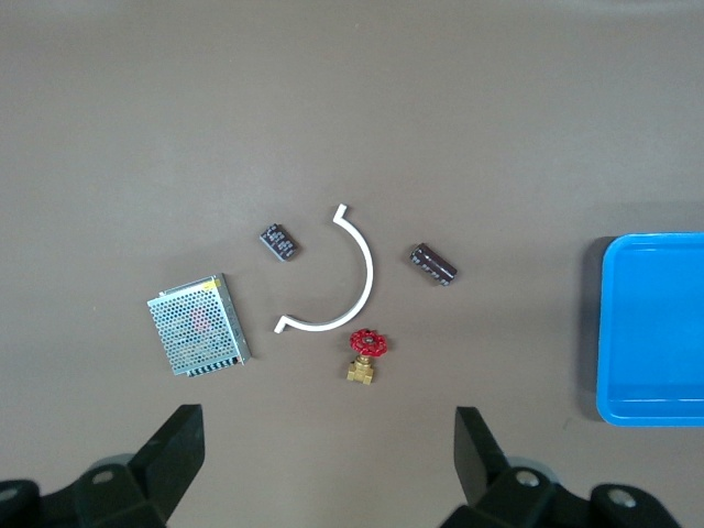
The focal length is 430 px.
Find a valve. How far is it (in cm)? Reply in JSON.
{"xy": [364, 354], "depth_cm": 57.7}
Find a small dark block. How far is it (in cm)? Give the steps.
Location: (278, 241)
Edge pixels: (267, 229), (293, 255)
Size in pixels = √((293 − 267)² + (255 − 229)²) = 37 px
Physical size ≈ 5.1 cm
Depth = focal length × physical size / size in pixels = 430 × 5.1 / 37 = 59.3 cm
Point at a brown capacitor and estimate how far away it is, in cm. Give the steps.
Location: (433, 265)
Edge pixels: (414, 249), (452, 279)
Size in pixels = √((452 − 414)² + (279 − 249)²) = 48 px
Physical size ≈ 6.5 cm
Depth = focal length × physical size / size in pixels = 430 × 6.5 / 48 = 58.2 cm
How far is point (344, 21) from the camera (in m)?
0.56
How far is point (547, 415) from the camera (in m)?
0.62
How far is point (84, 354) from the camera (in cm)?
63.1
